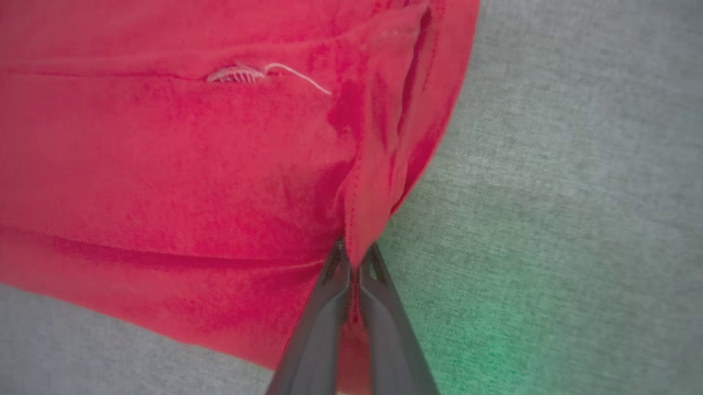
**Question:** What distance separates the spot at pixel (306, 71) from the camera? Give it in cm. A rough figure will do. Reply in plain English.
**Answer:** 9 centimeters from the camera.

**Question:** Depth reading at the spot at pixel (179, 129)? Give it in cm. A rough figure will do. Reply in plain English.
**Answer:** Roughly 10 centimeters.

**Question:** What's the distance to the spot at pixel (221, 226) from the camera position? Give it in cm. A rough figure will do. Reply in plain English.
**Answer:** Maybe 10 centimeters.

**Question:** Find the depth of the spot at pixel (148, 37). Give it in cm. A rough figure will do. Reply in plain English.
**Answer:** I'd estimate 10 centimeters.

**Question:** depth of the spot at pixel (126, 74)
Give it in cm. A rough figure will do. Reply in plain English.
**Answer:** It's 10 centimeters away.

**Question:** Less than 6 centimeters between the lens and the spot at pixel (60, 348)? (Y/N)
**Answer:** N.

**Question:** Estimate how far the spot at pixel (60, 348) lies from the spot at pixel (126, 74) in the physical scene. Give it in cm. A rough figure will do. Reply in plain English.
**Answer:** Approximately 12 centimeters.

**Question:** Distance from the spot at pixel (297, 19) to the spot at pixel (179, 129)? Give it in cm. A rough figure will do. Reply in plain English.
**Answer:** Somewhere around 6 centimeters.

